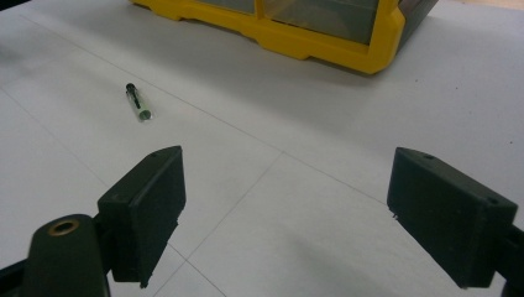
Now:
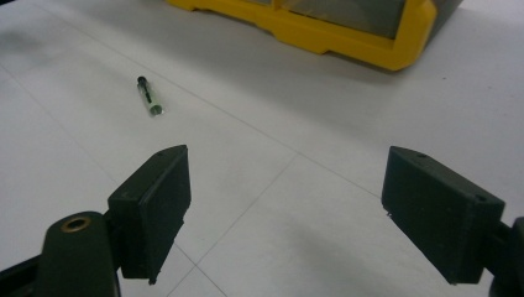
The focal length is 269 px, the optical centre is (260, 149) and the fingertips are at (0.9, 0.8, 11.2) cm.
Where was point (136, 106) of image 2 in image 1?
[125, 112]
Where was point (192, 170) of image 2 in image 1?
[186, 170]
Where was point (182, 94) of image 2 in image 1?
[170, 100]
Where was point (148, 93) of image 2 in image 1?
[137, 99]
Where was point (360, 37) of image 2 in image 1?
[338, 43]
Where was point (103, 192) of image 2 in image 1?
[93, 195]
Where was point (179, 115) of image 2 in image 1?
[168, 120]
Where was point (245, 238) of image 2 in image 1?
[233, 232]
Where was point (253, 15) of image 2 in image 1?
[238, 24]
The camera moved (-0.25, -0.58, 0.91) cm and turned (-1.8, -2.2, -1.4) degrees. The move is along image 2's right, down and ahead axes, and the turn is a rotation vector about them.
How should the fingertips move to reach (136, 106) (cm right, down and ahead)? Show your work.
Match in image 1: (125, 112)
Lens distortion: small
Corrected for the turn = (125, 112) rotated by (1.8, 2.2, 1.4) degrees = (138, 101)
Shift in y = 101 - 106 = -5 px, too small to triangulate
Depth: about 23.1 cm
Right of the camera: about -10.8 cm
Down from the camera: about -3.7 cm
Offset = (right, down, depth) - fingertips = (-10.8, -3.7, 23.1) - (0.9, 0.8, 11.2) = (-11.7, -4.5, 11.9) cm
Is that point where the fingertips would close? no
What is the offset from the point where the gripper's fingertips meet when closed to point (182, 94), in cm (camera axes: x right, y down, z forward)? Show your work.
Match in image 1: (170, 100)
Lens distortion: small
Corrected for the turn = (170, 100) rotated by (1.8, 2.2, 1.4) degrees = (182, 90)
Shift in y = 90 - 94 = -4 px, too small to triangulate
Depth: about 23.4 cm
Right of the camera = (x - centre x) * depth / focal length = (182 - 260) * 23.4 / 269 = -6.8 cm
Down from the camera = (y - centre y) * depth / focal length = (94 - 149) * 23.4 / 269 = -4.8 cm
Offset = (right, down, depth) - fingertips = (-6.8, -4.8, 23.4) - (0.9, 0.8, 11.2) = (-7.7, -5.6, 12.2) cm
Is that point where the fingertips would close? no
